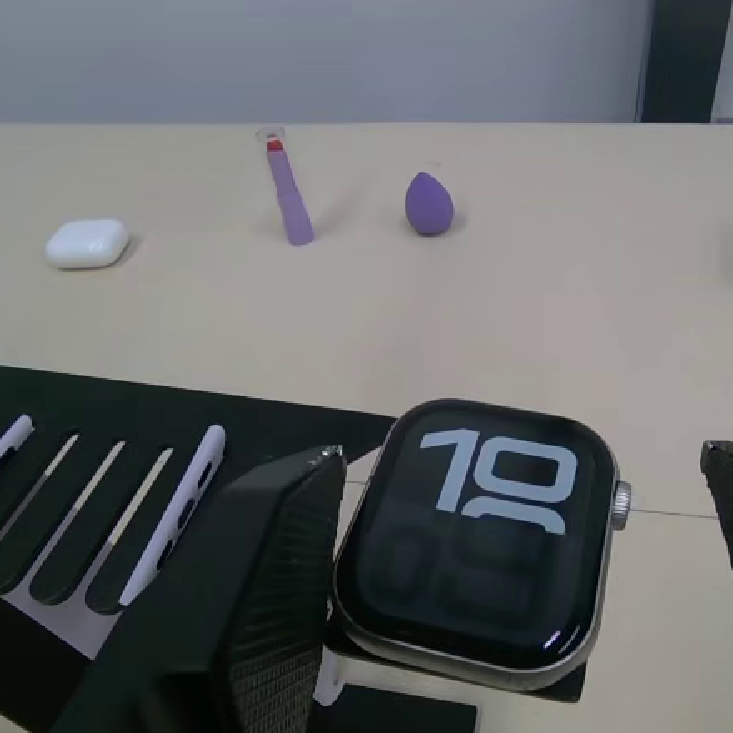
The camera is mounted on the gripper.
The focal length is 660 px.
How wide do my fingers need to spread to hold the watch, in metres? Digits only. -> 0.037
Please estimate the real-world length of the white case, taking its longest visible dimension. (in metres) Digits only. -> 0.062
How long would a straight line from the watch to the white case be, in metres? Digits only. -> 0.500
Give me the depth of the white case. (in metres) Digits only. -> 0.485
